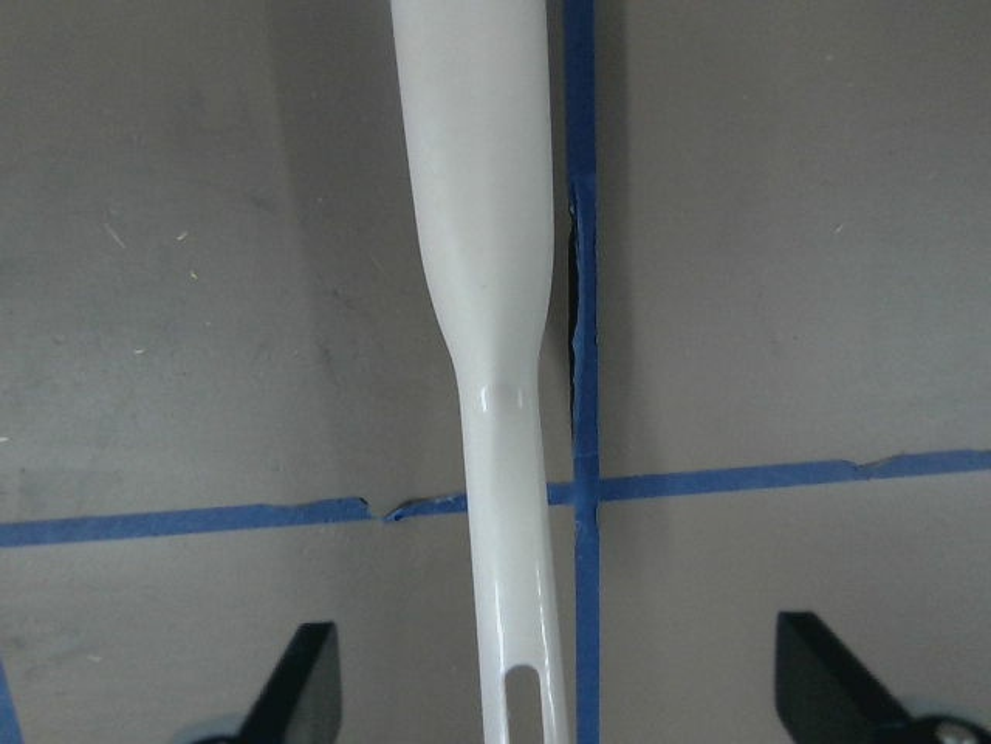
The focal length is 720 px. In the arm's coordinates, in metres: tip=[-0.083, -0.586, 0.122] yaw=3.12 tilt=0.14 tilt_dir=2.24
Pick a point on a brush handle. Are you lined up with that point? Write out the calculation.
Brush handle: pixel (469, 55)
Going straight down, the gripper lands at: (528, 546)
Error right in the picture: about -0.012 m
Error up in the picture: about 0.132 m
Picture right, in the arm's axes = (cos(yaw), sin(yaw)) = (cos(3.12), sin(3.12)) = (-1.000, 0.022)
Picture up, in the arm's axes = (-sin(yaw), cos(yaw)) = (-0.022, -1.000)
Move = error right * picture right + error up * picture up = -0.012 * (-1.000, 0.022) + 0.132 * (-0.022, -1.000) = (0.009, -0.132) m
New position = tip + move = (-0.083, -0.586) + (0.009, -0.132) = (-0.074, -0.718) m
Length of the move = sqrt(0.009^2 + (-0.132)^2) = 0.132 m
Lined up (within 0.02 m)? 0.132 >= 0.02, so no
